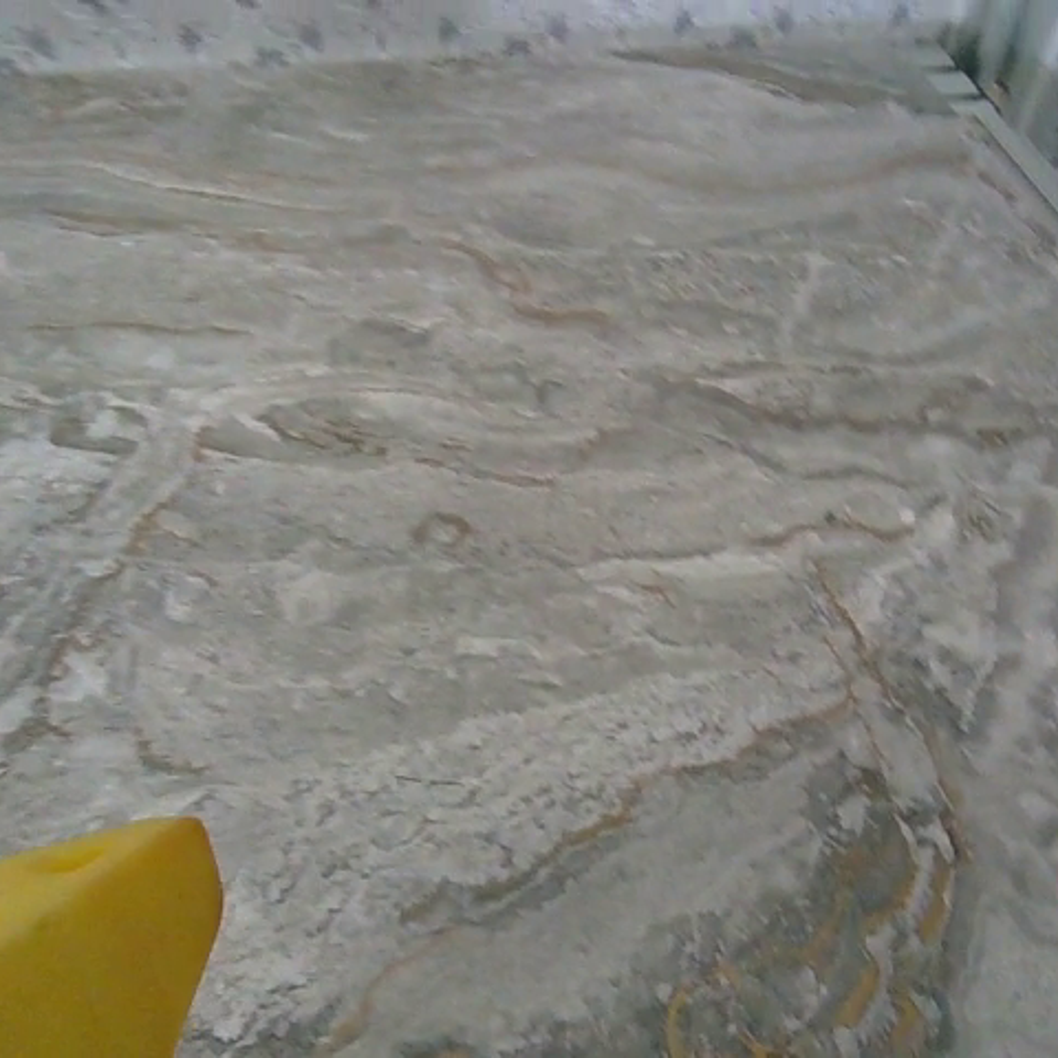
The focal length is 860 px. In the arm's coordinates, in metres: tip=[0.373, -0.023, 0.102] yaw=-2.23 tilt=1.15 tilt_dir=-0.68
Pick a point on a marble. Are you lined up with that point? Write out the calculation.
Marble: at (611, 501)
Where the gripper would land if it went straight down: (625, 1018)
Gap right in the picture ≈ -0.003 m
Gap up in the picture ≈ 0.123 m
Picture right, in the arm's axes = (cos(yaw), sin(yaw)) = (cos(-2.23), sin(-2.23)) = (-0.612, -0.790)
Picture up, in the arm's axes = (-sin(yaw), cos(yaw)) = (0.790, -0.612)
Move = gap right · picture right + gap up · picture up = -0.003 · (-0.612, -0.790) + 0.123 · (0.790, -0.612) = (0.099, -0.073) m
Target = tip + move = (0.373, -0.023) + (0.099, -0.073) = (0.472, -0.096) m
Distance to move = √(0.099² + (-0.073)²) = 0.123 m
Lined up (within 0.02 m)? 0.123 ≥ 0.02, so no
